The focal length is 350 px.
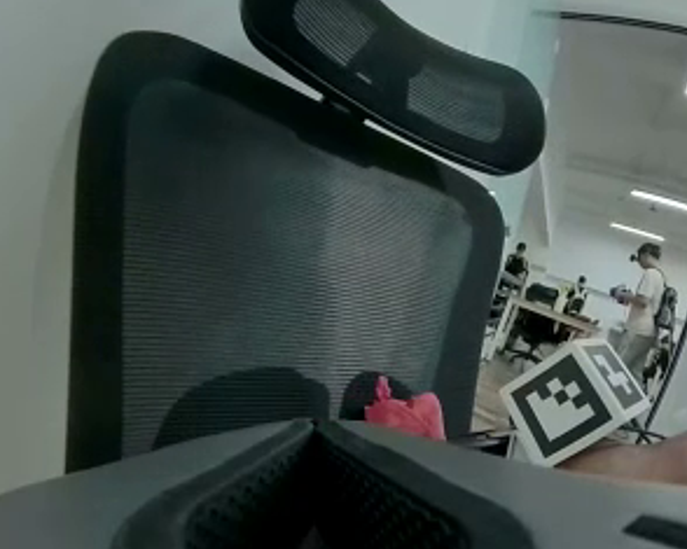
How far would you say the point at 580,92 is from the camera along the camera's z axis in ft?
9.559

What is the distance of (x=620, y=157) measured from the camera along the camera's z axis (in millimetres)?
3993

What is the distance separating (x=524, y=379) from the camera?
0.241 m

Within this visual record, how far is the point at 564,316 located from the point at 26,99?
4.482 meters

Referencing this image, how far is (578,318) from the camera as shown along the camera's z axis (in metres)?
3.775

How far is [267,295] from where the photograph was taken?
0.329m

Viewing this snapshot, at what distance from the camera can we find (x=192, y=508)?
62 millimetres

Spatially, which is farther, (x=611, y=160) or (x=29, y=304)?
(x=611, y=160)

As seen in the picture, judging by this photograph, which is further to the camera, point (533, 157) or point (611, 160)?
point (611, 160)

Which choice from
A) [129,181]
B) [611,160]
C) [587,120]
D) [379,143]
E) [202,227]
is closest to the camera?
[129,181]

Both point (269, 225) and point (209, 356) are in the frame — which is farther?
point (269, 225)

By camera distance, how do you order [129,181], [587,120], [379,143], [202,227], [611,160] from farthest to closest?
[611,160] > [587,120] > [379,143] > [202,227] > [129,181]

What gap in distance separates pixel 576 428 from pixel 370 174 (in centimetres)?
33.4

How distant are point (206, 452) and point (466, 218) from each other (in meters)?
0.472

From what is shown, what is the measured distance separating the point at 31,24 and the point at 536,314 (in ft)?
15.131

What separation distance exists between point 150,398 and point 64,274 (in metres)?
0.150

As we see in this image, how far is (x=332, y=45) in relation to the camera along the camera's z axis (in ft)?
0.907

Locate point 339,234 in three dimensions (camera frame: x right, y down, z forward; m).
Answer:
(-0.004, -0.044, 0.389)

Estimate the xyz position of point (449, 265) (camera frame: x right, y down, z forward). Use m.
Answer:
(0.144, -0.012, 0.473)

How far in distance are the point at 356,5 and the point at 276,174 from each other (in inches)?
7.31

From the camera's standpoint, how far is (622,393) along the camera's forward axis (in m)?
0.207

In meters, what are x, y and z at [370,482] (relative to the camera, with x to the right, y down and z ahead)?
(0.007, 0.053, 0.084)

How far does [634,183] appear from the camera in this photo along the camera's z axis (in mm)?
4517
